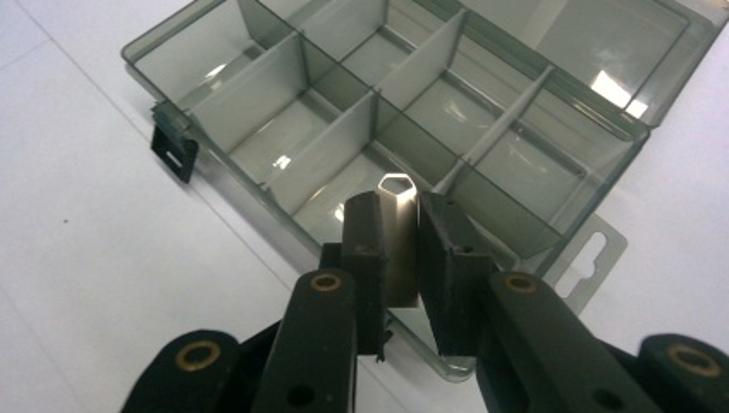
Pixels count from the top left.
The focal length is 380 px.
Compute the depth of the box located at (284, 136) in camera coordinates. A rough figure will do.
197 mm
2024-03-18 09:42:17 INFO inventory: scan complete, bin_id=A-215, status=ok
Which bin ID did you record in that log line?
A-215
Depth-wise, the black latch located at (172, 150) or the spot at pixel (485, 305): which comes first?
The spot at pixel (485, 305)
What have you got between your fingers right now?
A shiny, silver hexagonal metal piece
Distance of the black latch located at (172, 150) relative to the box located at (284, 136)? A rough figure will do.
54 mm
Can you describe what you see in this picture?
Black gripper fingers hold a small metal piece over an open, clear greyish organiser with empty compartments on a white surface.
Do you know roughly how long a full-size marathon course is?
About 42.2 kilometres
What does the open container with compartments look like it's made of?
It seems to be made of see-through plastic.
